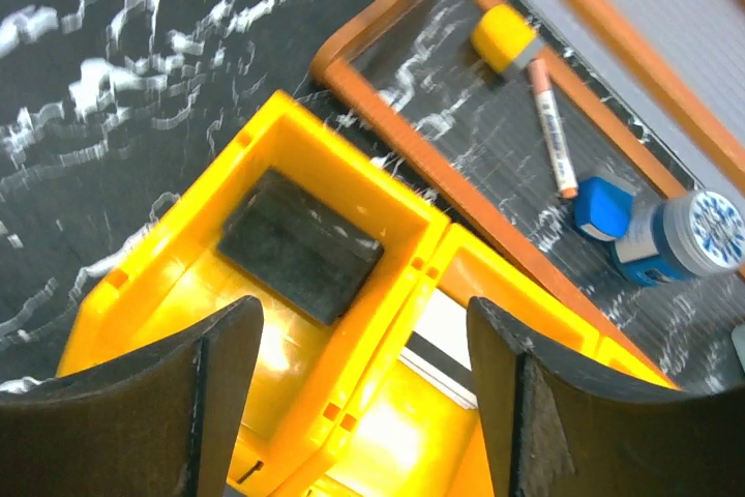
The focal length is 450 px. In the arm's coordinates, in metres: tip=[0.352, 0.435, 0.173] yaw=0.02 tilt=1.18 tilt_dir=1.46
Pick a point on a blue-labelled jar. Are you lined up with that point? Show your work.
Blue-labelled jar: at (684, 242)
Spot straight below the gripper: (299, 343)
Error right in the image ≈ 0.261 m
Error up in the image ≈ 0.071 m
Image right, in the arm's axes = (cos(yaw), sin(yaw)) = (cos(0.02), sin(0.02)) = (1.000, 0.020)
Image up, in the arm's axes = (-sin(yaw), cos(yaw)) = (-0.020, 1.000)
Move = error right × image right + error up × image up = 0.261 × (1.000, 0.020) + 0.071 × (-0.020, 1.000) = (0.260, 0.076) m
Target = tip + move = (0.352, 0.435) + (0.260, 0.076) = (0.612, 0.511) m
Length of the move = √(0.260² + 0.076²) = 0.271 m
Lined up (within 0.02 m)? 0.271 ≥ 0.02, so no
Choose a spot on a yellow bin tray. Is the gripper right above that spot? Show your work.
Yellow bin tray: at (346, 183)
Spot straight below the gripper: (299, 343)
Error right in the image ≈ 0.016 m
Error up in the image ≈ 0.088 m
Image right, in the arm's axes = (cos(yaw), sin(yaw)) = (cos(0.02), sin(0.02)) = (1.000, 0.020)
Image up, in the arm's axes = (-sin(yaw), cos(yaw)) = (-0.020, 1.000)
Move = error right × image right + error up × image up = 0.016 × (1.000, 0.020) + 0.088 × (-0.020, 1.000) = (0.014, 0.088) m
Target = tip + move = (0.352, 0.435) + (0.014, 0.088) = (0.366, 0.523) m
Length of the move = √(0.014² + 0.088²) = 0.089 m
Lined up (within 0.02 m)? 0.089 ≥ 0.02, so no
